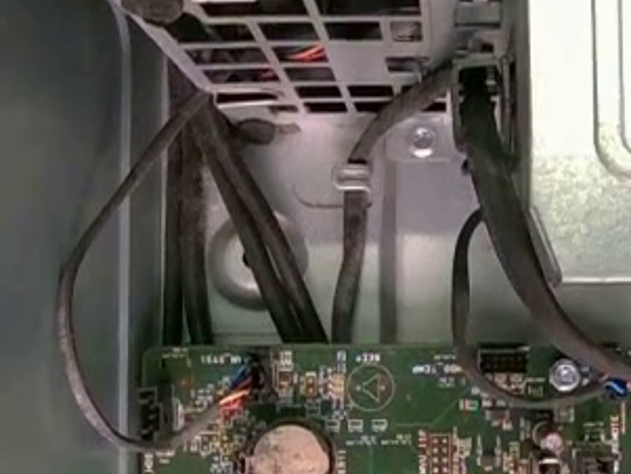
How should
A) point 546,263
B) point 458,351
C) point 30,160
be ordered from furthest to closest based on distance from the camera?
point 458,351
point 30,160
point 546,263

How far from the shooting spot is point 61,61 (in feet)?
0.640

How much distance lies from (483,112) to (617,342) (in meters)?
0.098

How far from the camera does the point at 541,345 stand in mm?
218

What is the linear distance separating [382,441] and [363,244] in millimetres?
56

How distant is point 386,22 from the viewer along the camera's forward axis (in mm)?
167

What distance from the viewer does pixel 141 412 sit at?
0.215 metres

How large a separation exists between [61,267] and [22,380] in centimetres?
2.9

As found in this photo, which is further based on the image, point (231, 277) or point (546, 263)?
point (231, 277)

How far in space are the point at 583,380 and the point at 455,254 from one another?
0.154ft

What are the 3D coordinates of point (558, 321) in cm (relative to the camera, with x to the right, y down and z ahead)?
(4.5, 1.6, 14.9)

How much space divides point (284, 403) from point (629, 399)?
0.090 metres

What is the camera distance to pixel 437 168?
233 mm

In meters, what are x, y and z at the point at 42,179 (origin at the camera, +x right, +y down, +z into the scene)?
(-0.056, -0.011, 0.184)

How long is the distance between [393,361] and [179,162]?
8.3cm

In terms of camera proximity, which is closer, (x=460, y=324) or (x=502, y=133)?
(x=502, y=133)

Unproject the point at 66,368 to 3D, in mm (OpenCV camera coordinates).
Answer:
(-53, 28, 185)

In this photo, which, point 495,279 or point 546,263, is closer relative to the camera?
point 546,263

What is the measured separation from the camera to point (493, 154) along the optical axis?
145 mm

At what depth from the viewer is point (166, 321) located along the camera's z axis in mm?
237

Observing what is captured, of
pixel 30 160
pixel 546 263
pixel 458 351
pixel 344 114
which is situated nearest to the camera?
pixel 546 263

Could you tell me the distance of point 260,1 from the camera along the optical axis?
16.2 cm

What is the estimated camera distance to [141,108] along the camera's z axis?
0.751 feet
